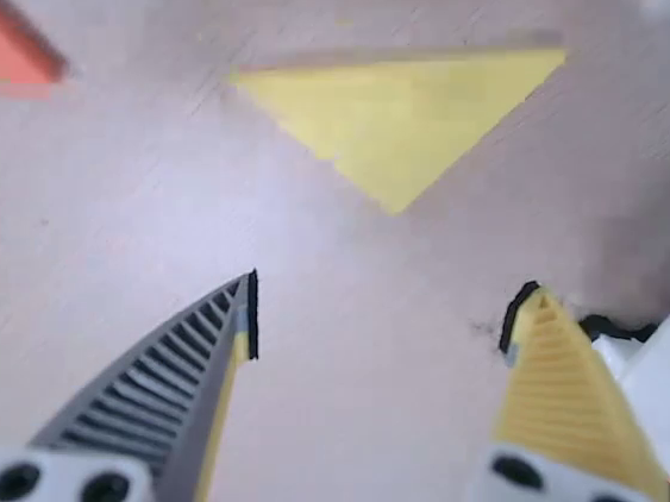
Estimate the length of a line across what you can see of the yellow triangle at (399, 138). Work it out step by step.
Physical span ≈ 5.1 cm
Edges: (397, 50), (401, 211)
Apparent span = √((401 − 397)² + (211 − 50)²) = 161 px
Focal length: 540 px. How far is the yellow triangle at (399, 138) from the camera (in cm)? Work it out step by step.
Depth = focal length × physical span ÷ apparent span = 540 × 5.1 ÷ 161 = 17.1 cm
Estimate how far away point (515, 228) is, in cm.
18.8
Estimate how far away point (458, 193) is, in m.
0.18
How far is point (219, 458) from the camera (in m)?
0.22
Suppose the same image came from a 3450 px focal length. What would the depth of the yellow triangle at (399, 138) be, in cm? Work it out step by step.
Depth = focal length × physical span ÷ apparent span = 3450 × 5.1 ÷ 161 = 109.3 cm
